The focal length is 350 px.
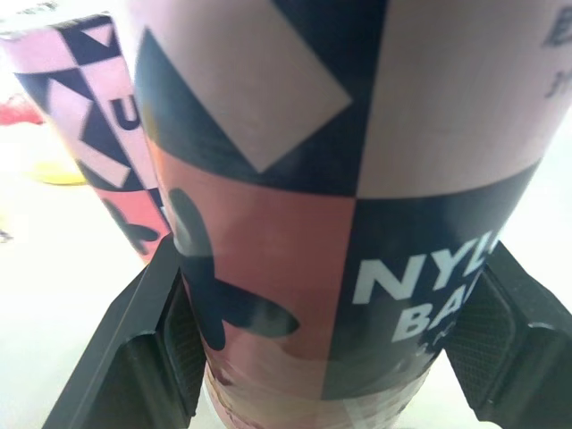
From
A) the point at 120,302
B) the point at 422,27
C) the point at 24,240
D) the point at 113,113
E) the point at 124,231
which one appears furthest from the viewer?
the point at 24,240

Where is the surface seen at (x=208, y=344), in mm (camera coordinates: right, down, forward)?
(-15, 25, 67)

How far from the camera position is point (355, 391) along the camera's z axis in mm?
62

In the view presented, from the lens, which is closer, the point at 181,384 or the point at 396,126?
the point at 396,126

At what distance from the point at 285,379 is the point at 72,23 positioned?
98mm

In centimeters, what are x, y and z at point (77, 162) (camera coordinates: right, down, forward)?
(-7.0, -1.7, 11.6)

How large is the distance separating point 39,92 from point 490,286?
122mm

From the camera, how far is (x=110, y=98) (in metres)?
0.100

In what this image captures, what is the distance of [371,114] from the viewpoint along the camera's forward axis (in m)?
0.042

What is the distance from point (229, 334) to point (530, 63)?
0.058 meters

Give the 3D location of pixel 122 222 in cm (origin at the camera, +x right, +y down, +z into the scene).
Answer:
(-6.3, 0.4, 13.4)

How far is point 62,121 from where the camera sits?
0.342ft

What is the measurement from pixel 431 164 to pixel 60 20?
0.098 metres

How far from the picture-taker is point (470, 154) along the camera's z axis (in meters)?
0.047

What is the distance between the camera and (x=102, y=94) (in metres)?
0.098

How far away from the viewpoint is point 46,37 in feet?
0.289

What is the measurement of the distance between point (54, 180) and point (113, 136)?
23.7cm

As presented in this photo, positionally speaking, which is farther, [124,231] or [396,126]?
[124,231]

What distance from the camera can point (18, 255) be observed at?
0.815 feet

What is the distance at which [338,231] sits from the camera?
52mm

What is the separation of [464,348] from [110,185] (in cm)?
11.3

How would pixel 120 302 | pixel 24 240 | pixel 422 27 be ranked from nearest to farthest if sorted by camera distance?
pixel 422 27 < pixel 120 302 < pixel 24 240

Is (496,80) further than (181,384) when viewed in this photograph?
No
